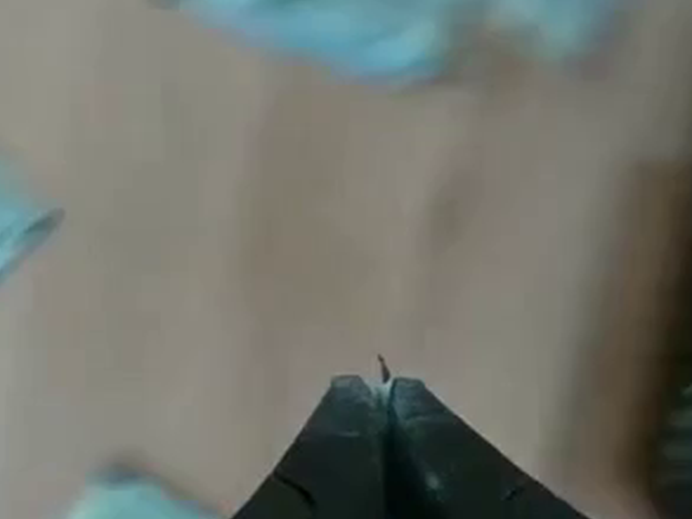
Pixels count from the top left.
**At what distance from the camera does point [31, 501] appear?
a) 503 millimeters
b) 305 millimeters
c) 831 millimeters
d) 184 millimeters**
d

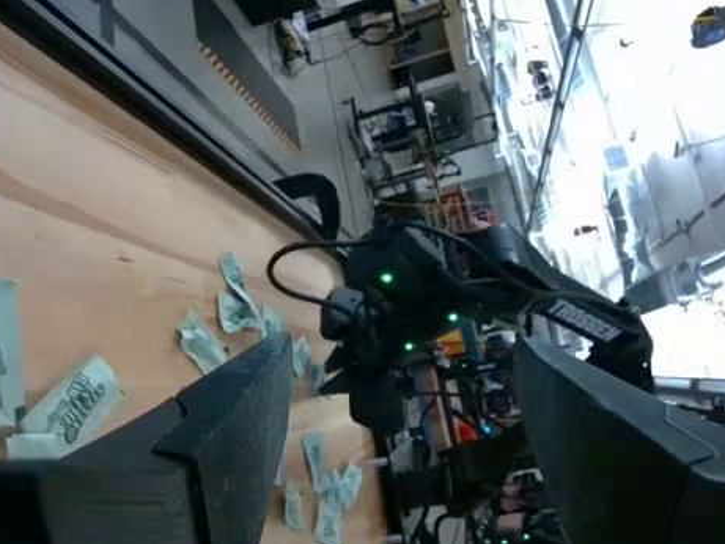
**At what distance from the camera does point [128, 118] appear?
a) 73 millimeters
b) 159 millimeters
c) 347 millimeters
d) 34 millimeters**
c

